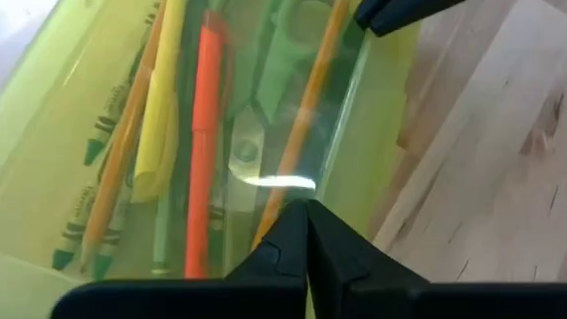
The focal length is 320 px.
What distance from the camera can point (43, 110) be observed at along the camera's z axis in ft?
0.490

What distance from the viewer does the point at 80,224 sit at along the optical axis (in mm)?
138

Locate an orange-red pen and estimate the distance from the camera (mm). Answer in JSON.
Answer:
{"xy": [203, 129], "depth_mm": 149}

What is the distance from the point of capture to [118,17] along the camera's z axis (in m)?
0.159

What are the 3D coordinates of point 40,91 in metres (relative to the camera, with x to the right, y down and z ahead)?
(-0.116, -0.032, 0.151)

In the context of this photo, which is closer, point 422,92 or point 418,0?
point 418,0

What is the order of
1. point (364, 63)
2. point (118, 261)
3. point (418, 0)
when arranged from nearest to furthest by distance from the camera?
point (418, 0)
point (118, 261)
point (364, 63)

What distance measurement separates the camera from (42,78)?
5.99 inches

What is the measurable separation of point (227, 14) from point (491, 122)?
14.6 centimetres

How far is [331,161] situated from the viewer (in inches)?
6.01

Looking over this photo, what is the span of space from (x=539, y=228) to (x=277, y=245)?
14.8cm

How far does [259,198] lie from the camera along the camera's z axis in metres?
0.147

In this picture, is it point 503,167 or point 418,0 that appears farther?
point 503,167

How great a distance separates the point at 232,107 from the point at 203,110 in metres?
0.014

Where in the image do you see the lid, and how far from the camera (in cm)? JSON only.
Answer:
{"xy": [59, 129], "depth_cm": 14.8}

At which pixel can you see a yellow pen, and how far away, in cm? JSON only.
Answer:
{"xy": [159, 108], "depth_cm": 14.6}

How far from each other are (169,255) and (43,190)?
6.5 cm

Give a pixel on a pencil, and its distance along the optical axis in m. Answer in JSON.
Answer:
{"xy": [317, 79], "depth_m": 0.158}

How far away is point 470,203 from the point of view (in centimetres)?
15.2

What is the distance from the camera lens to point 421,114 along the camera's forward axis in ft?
0.536

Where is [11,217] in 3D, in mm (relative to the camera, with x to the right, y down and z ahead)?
(-120, 26, 139)
